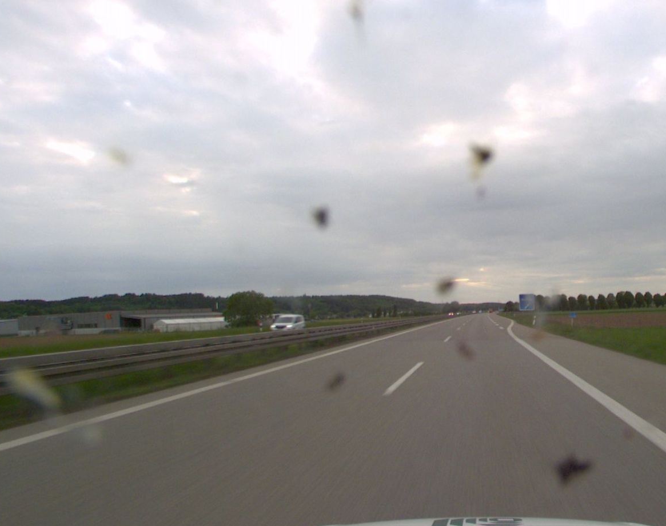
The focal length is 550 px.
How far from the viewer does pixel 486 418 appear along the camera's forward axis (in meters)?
7.31

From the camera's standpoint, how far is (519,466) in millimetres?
4993

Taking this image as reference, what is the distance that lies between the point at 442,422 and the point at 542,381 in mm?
4514

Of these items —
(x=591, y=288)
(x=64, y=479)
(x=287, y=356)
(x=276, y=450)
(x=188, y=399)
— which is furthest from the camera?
(x=591, y=288)

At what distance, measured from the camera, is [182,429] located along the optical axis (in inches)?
310

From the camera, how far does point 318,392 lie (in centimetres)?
1075

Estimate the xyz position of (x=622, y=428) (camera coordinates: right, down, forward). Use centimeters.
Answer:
(360, 203, 619)

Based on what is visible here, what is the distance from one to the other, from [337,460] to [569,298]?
35219mm

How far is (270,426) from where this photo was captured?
303 inches

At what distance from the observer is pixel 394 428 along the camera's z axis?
7.13 meters

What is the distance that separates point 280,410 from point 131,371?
4592 mm

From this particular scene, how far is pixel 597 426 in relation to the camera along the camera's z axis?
6.45 meters

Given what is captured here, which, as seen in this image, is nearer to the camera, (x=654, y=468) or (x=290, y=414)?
(x=654, y=468)

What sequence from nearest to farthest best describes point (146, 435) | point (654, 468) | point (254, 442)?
point (654, 468), point (254, 442), point (146, 435)

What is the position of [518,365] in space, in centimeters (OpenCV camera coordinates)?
(505, 274, 1422)

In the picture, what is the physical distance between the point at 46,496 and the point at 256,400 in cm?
512

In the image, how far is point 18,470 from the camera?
6320mm

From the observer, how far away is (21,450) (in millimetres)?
7231

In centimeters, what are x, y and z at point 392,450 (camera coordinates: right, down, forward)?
(67, 202, 596)

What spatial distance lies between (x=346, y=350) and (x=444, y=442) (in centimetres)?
1645

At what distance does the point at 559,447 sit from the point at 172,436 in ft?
16.0

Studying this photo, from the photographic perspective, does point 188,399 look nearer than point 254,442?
No

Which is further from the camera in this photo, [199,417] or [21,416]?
[21,416]
